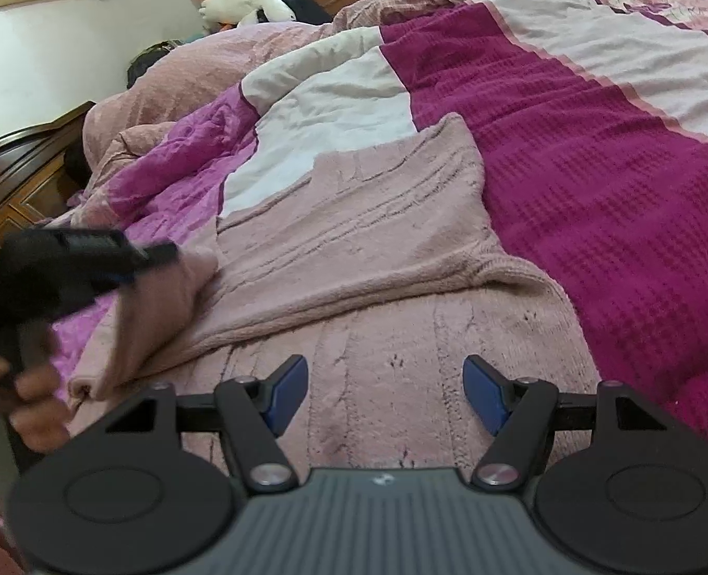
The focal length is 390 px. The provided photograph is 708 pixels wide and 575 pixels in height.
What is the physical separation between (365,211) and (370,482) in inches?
10.37

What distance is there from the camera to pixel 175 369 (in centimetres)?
28.2

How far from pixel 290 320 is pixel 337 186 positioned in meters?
0.163

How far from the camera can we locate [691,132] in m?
0.186

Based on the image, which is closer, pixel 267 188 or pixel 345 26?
pixel 267 188

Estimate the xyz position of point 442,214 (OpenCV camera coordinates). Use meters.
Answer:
(0.057, -0.048, 0.245)

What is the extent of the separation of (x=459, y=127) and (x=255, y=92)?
0.502 meters

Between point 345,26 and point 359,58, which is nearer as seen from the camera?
point 359,58

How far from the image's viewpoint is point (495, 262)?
18.8 cm

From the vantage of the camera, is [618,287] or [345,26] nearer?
[618,287]

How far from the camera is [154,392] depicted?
8.3 cm

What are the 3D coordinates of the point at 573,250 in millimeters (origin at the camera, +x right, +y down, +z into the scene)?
(117, -19, 183)

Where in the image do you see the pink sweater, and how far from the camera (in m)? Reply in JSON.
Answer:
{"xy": [379, 239], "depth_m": 0.269}

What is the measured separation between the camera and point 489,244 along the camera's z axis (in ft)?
0.685

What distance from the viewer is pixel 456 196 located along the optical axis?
0.809ft

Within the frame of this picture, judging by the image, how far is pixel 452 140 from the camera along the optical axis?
297mm

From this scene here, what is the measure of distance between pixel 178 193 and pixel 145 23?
8.209 ft

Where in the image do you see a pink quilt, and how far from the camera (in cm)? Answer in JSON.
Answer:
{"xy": [196, 68], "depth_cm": 97.6}

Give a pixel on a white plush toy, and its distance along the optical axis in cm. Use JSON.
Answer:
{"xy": [246, 4], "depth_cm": 179.0}

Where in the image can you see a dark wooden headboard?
(9, 177)

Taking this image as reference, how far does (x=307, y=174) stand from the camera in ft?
1.377

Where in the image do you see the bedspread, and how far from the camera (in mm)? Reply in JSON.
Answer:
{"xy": [613, 207], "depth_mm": 184}
